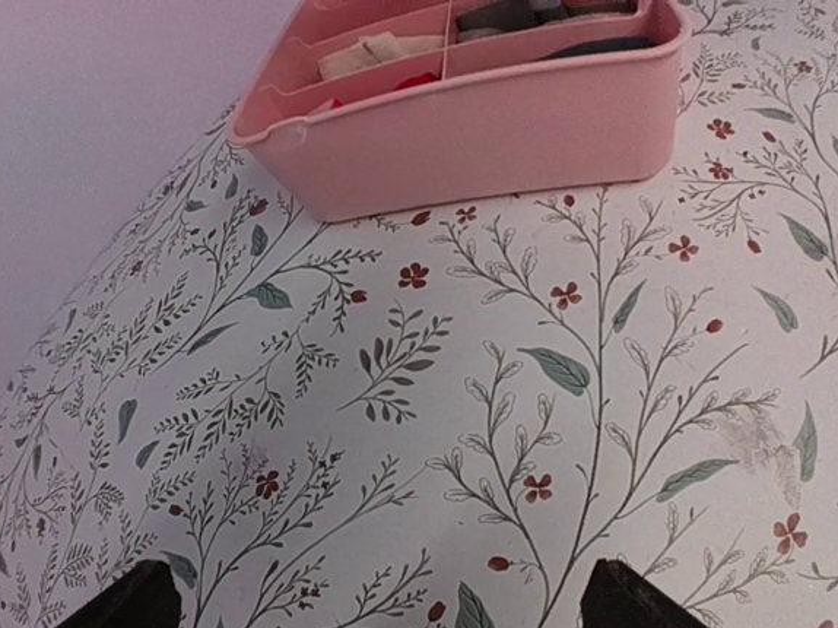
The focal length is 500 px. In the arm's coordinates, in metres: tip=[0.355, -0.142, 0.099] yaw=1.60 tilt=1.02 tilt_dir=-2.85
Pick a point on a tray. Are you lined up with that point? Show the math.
Tray: pixel (501, 132)
Where the gripper would land, going straight down: (480, 595)
Gap right in the image ≈ 0.040 m
Gap up in the image ≈ 0.184 m
Image right, in the arm's axes = (cos(yaw), sin(yaw)) = (cos(1.60), sin(1.60)) = (-0.029, 1.000)
Image up, in the arm's axes = (-sin(yaw), cos(yaw)) = (-1.000, -0.029)
Move = gap right × image right + gap up × image up = 0.040 × (-0.029, 1.000) + 0.184 × (-1.000, -0.029) = (-0.185, 0.035) m
New position = tip + move = (0.355, -0.142) + (-0.185, 0.035) = (0.170, -0.107) m
Distance to move = √((-0.185)² + 0.035²) = 0.188 m
Lined up (within 0.02 m)? 0.188 ≥ 0.02, so no
